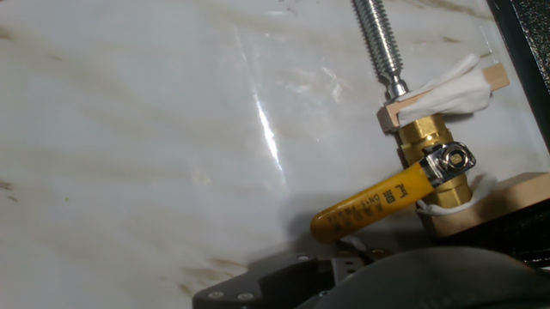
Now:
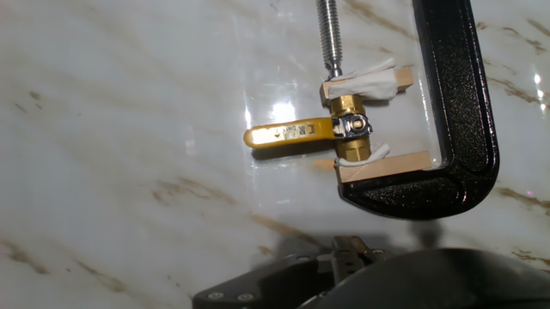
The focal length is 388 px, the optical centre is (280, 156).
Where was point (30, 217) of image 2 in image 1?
out of view
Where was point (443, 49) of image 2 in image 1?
[536, 25]
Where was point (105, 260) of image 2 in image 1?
out of view
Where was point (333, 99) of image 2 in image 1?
[405, 126]
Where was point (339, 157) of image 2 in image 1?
[426, 202]
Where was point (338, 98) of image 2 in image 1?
[412, 123]
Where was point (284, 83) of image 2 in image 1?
[325, 111]
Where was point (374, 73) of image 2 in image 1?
[455, 77]
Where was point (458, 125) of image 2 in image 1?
out of view
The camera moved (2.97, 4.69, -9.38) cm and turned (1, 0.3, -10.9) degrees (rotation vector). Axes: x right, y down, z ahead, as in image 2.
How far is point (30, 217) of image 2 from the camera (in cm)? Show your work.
Same point in image 1: out of view, so can't triangulate
Estimated depth ≈ 34.8 cm
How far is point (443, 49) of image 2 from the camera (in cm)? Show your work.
Same point in image 1: (536, 25)
Lens distortion: small
Without the rotation = (536, 25) rotated by (-1, -0.3, 10.9) degrees = (551, 83)
Shift in x = 551 - 443 = 108 px
Pixels from centre = 551 - 280 = 271 px
Depth = (focal length × move right - pixels from centre × move ahead) / shift = (388 × 2.97 - 271 × (-9.38)) / 108 = (1152.36 - (-2541.98)) / 108 = 3694.34 / 108 = 34.2 cm
